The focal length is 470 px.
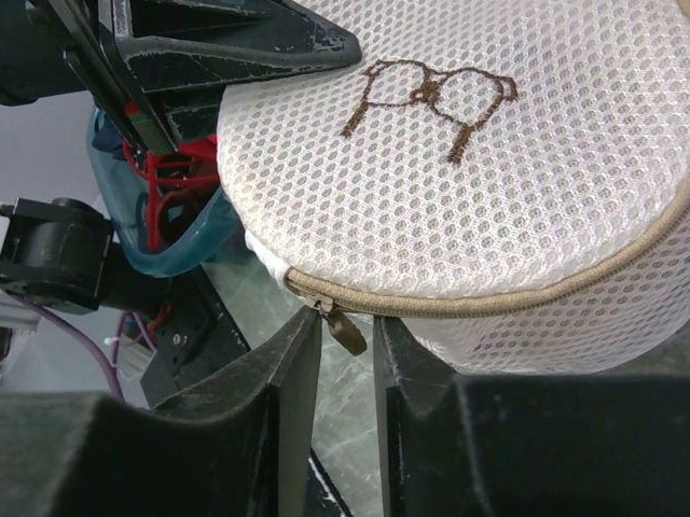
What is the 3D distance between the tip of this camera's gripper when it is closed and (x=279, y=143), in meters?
0.063

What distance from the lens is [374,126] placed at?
158 mm

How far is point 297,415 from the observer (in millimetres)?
94

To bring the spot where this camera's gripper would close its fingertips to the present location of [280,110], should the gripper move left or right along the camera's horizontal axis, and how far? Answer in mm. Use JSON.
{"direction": "left", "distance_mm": 24}

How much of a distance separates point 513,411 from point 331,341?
0.308 meters

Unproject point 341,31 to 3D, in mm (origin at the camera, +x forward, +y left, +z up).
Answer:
(174, 1, 85)

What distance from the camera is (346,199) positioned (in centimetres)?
14.7

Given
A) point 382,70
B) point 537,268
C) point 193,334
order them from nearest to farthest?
point 537,268, point 382,70, point 193,334

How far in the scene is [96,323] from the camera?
579 mm

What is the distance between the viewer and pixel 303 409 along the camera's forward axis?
0.104 meters

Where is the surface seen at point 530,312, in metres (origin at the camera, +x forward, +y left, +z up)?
(0.137, -0.056, -0.016)

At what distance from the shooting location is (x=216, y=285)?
1.471 feet

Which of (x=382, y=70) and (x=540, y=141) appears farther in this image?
(x=382, y=70)

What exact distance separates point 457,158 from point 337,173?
3.8 cm

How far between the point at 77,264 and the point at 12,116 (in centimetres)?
33.4

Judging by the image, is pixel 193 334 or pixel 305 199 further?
pixel 193 334

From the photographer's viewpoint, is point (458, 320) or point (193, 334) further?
point (193, 334)

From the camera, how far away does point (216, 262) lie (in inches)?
17.81

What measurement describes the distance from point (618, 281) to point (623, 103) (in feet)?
0.172

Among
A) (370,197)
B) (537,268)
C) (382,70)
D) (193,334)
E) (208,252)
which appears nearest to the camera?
(537,268)

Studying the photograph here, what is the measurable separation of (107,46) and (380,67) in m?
0.090

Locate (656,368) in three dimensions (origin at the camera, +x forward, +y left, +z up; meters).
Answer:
(0.204, -0.141, -0.050)

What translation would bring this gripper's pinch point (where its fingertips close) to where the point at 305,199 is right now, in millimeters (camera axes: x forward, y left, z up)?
(1, 13, 37)

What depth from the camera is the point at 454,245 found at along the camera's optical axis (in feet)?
0.435

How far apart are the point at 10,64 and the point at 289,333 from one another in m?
0.148

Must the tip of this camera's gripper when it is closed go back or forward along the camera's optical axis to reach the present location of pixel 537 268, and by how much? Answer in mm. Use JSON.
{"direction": "back", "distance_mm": 27}

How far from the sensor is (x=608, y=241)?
0.119 meters
